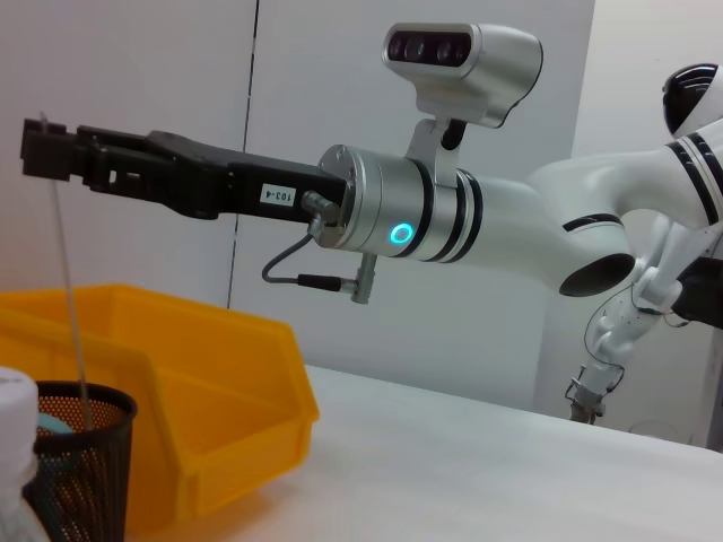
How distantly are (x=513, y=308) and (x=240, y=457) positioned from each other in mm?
477

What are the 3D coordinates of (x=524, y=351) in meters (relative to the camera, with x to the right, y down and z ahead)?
(0.203, 0.093, 0.822)

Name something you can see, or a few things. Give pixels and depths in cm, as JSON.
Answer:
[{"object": "holder", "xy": [78, 474], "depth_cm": 31.7}]

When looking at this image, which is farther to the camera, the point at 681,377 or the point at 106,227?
the point at 681,377

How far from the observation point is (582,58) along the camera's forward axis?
0.780 metres

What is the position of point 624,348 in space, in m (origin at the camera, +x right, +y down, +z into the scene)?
(0.739, 0.204, 1.896)

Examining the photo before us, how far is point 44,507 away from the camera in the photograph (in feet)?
1.018

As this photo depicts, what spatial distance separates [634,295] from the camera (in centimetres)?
187.4

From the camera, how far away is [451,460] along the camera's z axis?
612mm

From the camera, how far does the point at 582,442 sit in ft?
2.299

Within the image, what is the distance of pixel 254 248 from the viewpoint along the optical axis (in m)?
0.884

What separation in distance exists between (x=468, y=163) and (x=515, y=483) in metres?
0.389

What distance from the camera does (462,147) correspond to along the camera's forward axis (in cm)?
81.6

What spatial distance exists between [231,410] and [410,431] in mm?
213

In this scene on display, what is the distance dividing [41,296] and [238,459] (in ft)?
0.708

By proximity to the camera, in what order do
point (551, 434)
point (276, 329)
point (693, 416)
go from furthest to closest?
point (693, 416) > point (551, 434) > point (276, 329)

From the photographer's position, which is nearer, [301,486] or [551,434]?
[301,486]

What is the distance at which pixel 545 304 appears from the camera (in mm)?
812
